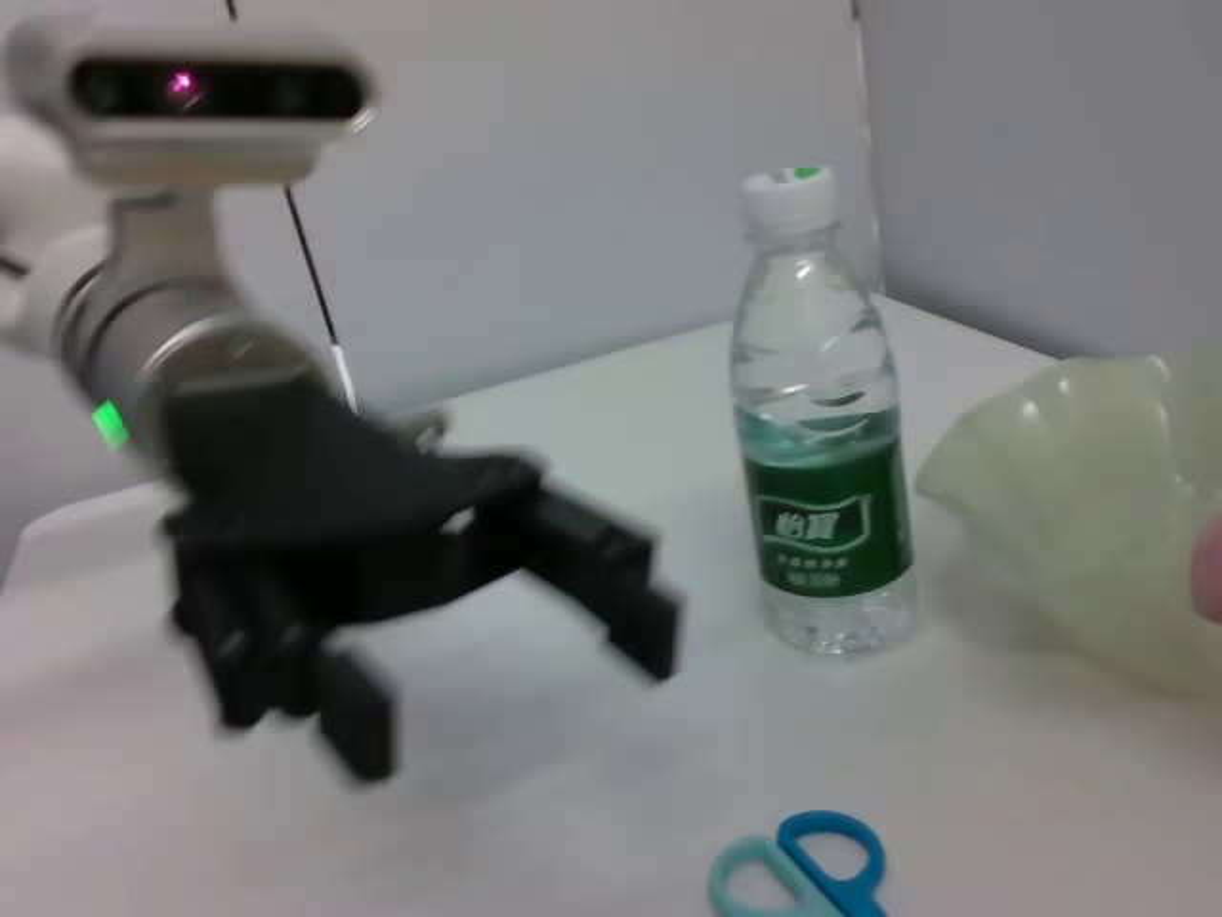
Zoomed in at the bottom of this image and scrolling up, which of the bottle at (812, 367) or the scissors comes into view first? Answer: the scissors
Was the camera aimed too far left to have the scissors centred? Answer: yes
